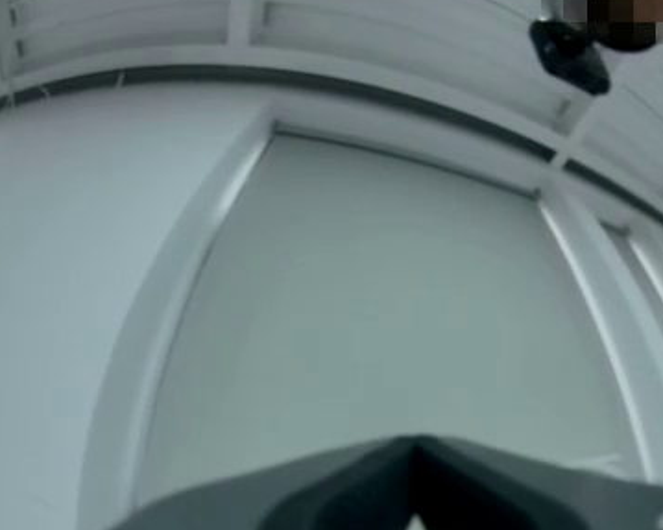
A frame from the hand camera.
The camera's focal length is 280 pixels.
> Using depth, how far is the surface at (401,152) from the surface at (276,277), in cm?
97.0 cm
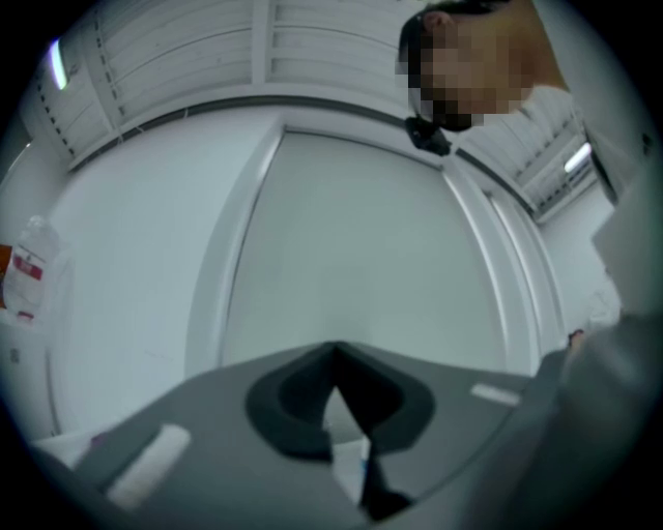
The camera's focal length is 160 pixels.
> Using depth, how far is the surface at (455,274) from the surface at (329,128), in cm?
137.4 cm
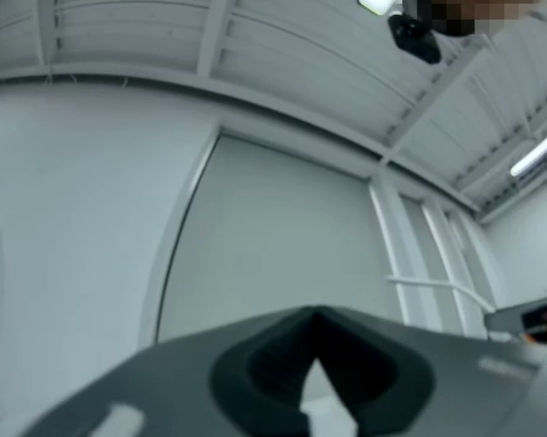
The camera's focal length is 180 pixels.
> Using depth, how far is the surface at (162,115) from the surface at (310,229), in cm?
129.3 cm
